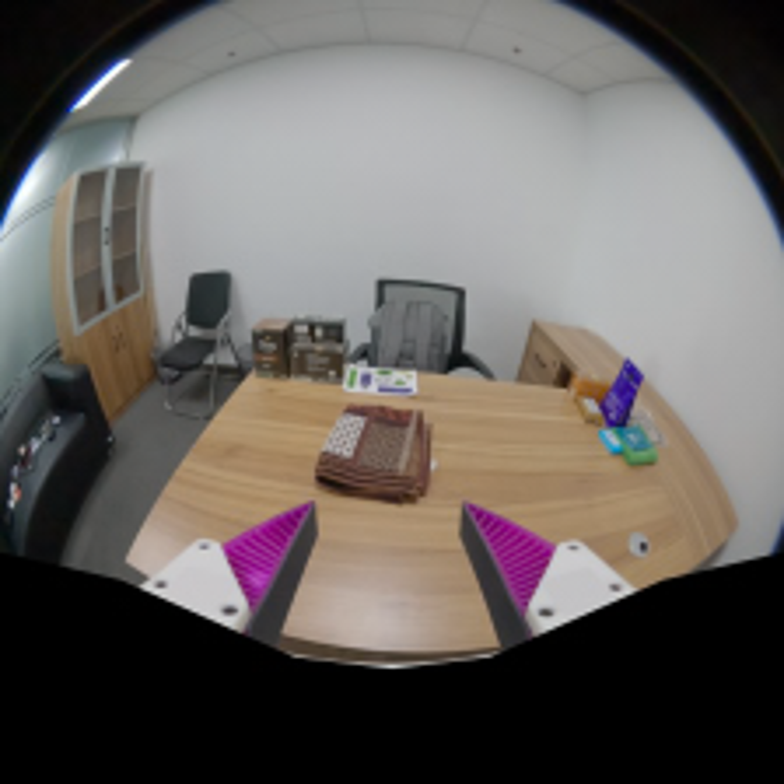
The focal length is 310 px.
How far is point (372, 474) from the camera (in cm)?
50.4
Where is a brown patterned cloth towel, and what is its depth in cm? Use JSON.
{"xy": [383, 453], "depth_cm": 54.1}
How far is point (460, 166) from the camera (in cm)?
142.4
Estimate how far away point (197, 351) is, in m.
1.655
